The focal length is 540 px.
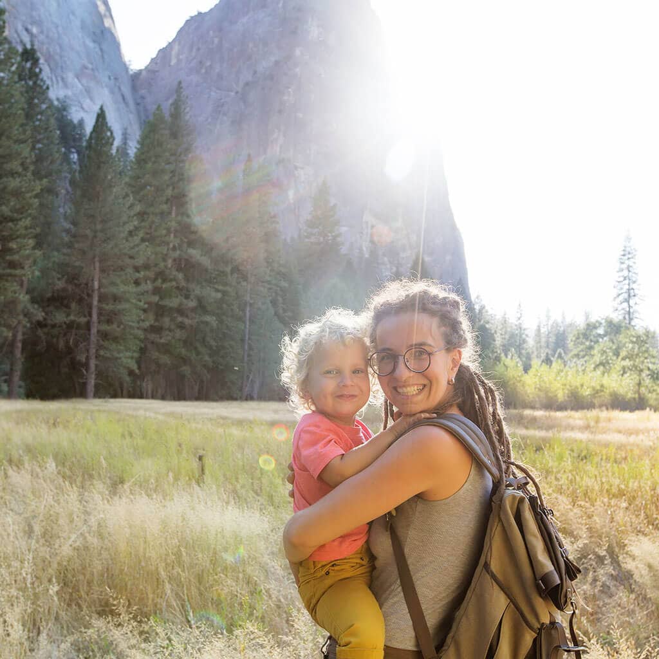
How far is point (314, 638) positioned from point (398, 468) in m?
2.41

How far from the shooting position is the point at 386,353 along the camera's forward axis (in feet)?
5.46

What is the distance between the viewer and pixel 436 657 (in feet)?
4.48

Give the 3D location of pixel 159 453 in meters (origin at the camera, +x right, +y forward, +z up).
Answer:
(-2.56, 8.04, -1.86)

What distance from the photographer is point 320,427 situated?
1.94 m

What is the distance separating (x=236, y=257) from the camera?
115 feet

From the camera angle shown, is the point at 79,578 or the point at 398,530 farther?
the point at 79,578

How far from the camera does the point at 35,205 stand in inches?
876

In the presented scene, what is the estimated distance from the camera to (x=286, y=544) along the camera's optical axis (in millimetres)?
1566

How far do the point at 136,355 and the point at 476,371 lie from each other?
28.1 meters

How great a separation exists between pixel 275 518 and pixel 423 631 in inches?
158

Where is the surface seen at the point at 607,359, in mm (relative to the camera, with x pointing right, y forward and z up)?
(20906, 40219, -2248)

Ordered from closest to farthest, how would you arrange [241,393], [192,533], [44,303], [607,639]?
1. [607,639]
2. [192,533]
3. [44,303]
4. [241,393]

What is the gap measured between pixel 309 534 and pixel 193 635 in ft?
7.39

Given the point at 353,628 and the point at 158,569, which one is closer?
the point at 353,628

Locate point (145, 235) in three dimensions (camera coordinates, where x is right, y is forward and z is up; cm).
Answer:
(-1028, 2984, 525)

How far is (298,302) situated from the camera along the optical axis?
41.1 m

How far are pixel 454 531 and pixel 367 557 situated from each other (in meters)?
0.45

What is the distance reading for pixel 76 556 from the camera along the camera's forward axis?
4.02 metres

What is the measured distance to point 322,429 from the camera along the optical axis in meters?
1.94

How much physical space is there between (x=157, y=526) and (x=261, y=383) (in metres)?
32.3

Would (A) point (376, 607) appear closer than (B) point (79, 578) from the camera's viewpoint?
Yes

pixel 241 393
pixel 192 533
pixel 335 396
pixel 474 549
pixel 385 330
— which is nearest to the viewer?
pixel 474 549
